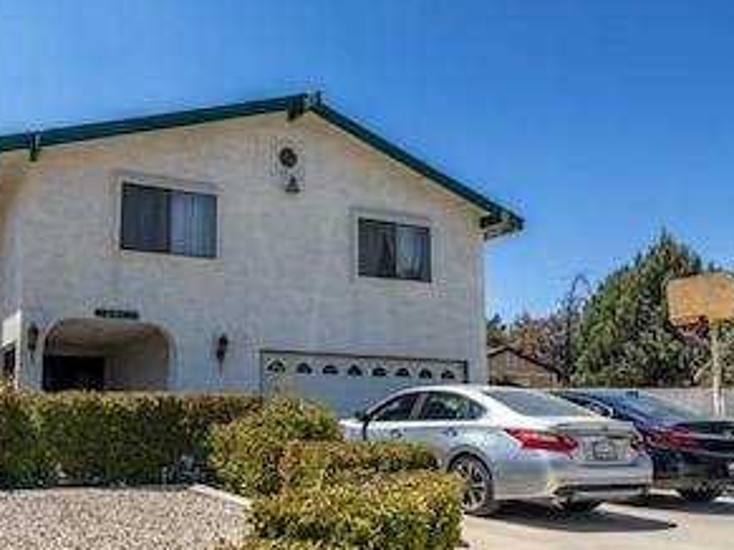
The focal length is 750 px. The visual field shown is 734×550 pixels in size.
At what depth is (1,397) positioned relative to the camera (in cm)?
945

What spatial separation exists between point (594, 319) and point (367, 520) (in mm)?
30353

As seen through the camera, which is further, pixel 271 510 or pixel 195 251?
pixel 195 251

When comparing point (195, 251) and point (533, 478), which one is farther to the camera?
point (195, 251)

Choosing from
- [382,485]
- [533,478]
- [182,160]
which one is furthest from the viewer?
[182,160]

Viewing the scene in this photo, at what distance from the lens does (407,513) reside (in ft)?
16.2

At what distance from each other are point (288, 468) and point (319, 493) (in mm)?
2906

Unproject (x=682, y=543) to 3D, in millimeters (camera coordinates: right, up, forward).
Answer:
(3098, -2754, 8234)

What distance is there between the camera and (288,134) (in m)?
17.5

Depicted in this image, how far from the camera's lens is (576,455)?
8.65 m

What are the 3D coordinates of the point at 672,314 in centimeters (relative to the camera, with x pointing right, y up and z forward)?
(783, -111, 2184)

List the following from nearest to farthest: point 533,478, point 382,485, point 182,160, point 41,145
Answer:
point 382,485
point 533,478
point 41,145
point 182,160

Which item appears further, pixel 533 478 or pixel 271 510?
pixel 533 478

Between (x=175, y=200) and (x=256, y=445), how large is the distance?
809 centimetres

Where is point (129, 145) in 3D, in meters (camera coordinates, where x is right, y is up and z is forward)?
(-5.07, 2.75, 15.29)

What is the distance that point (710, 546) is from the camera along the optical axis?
322 inches

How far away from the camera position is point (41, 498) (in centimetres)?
851

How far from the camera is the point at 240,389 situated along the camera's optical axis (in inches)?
617

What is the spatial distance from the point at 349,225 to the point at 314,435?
907 cm

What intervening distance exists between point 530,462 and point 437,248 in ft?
36.1

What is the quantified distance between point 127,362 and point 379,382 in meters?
6.21

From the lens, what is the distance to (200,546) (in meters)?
6.78

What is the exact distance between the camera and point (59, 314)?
13774 millimetres
